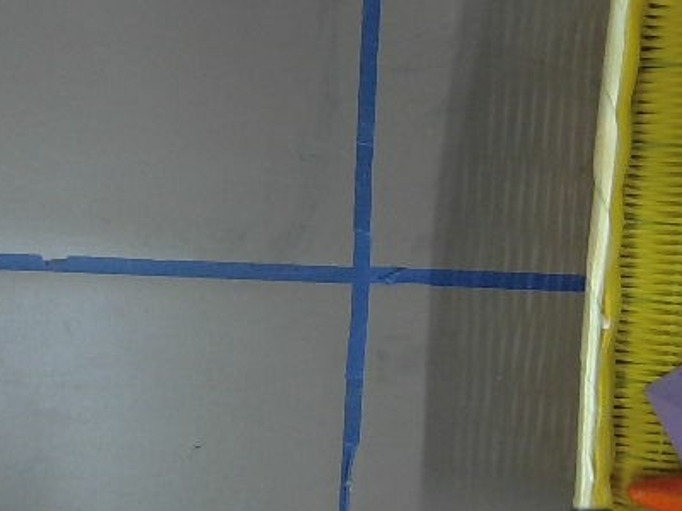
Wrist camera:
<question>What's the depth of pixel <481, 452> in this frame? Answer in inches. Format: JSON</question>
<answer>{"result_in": 18.9}</answer>
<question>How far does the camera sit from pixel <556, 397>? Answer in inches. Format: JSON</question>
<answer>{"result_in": 18.8}</answer>
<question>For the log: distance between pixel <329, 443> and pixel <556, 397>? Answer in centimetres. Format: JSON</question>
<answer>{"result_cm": 13.6}</answer>
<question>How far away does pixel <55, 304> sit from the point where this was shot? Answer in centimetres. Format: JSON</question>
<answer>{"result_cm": 45.9}</answer>
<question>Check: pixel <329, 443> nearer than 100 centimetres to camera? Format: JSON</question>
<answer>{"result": true}</answer>
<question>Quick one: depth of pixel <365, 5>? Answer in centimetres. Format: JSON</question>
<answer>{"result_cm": 44.8}</answer>
